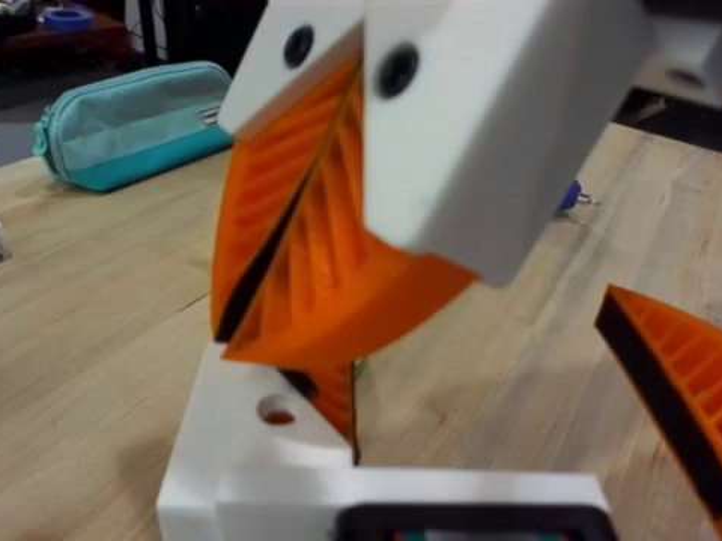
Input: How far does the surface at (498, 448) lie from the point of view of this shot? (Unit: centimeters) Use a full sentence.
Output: Along the camera's viewing axis, the surface at (498, 448) is 35.1 cm out.
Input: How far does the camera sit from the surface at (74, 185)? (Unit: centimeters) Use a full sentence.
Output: From the viewpoint of this photo, the surface at (74, 185) is 56.3 cm away.
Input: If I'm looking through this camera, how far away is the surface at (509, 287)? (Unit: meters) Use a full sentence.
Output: The camera sees the surface at (509, 287) at a depth of 0.494 m.
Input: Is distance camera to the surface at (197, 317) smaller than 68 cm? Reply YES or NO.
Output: YES
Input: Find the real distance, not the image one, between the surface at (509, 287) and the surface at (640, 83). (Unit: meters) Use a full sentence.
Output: The estimated distance from the surface at (640, 83) to the surface at (509, 287) is 0.361 m.
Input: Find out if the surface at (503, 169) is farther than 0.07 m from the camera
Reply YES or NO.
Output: YES
